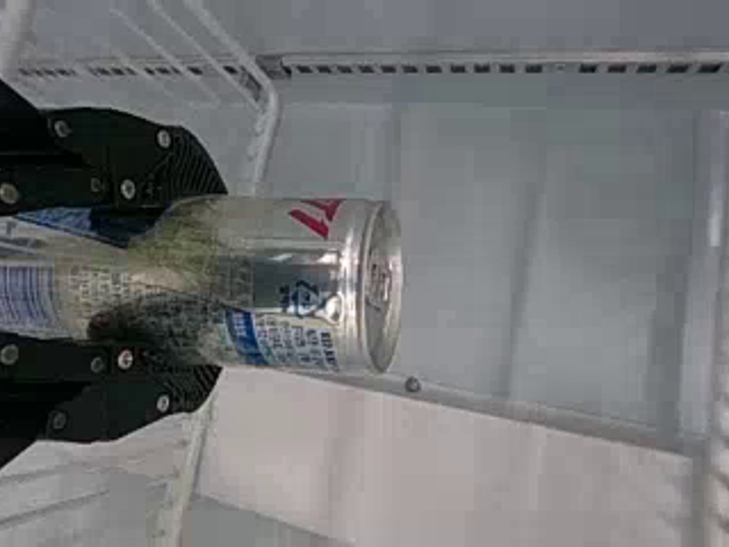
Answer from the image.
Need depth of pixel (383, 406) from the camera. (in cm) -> ~28.3cm
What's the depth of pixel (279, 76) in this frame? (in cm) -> ~32.8cm
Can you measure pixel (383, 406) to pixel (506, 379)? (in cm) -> ~7.2cm
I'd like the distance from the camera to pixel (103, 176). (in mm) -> ~132mm
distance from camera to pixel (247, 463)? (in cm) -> ~30.1cm
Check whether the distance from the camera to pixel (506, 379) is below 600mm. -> yep
